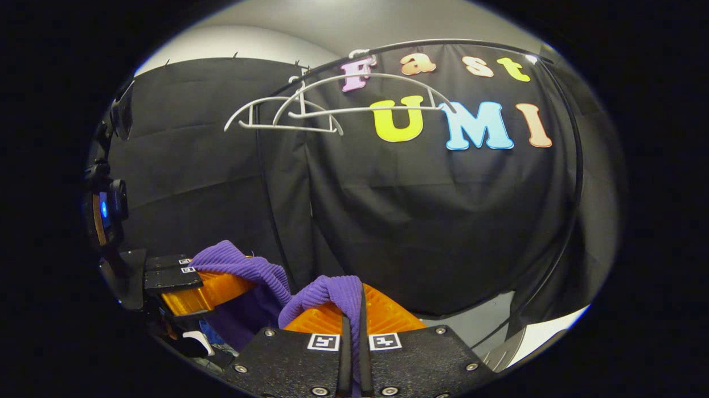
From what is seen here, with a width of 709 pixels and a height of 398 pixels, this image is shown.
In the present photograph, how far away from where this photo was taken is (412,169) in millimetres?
840

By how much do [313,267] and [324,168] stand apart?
778mm

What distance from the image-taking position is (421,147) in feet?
2.654

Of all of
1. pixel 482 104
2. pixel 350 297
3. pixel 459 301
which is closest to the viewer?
pixel 350 297

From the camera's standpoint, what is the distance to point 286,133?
100.2 centimetres

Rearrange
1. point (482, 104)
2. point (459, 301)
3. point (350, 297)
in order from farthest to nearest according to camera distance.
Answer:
point (459, 301) > point (482, 104) > point (350, 297)

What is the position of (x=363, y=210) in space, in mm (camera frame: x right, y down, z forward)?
(46, 72, 976)

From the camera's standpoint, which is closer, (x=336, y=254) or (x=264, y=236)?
(x=264, y=236)

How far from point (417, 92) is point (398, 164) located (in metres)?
0.503

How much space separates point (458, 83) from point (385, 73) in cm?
45.8

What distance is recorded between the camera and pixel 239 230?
2.699 ft

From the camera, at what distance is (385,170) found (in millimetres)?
907

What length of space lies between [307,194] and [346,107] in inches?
27.20

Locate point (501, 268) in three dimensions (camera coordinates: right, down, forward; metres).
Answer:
(0.859, 0.457, 0.724)

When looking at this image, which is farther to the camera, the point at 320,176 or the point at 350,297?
the point at 320,176

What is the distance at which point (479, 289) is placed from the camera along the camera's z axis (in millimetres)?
810

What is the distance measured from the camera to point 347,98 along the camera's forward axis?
39.84 inches

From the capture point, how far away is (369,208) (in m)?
0.952

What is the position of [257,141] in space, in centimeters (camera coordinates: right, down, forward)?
(-53.8, -36.4, 86.4)

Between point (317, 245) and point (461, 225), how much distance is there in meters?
0.913

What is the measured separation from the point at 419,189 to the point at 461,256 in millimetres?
462

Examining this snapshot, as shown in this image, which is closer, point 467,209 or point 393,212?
point 467,209

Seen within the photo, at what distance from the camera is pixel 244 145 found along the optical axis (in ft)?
2.701
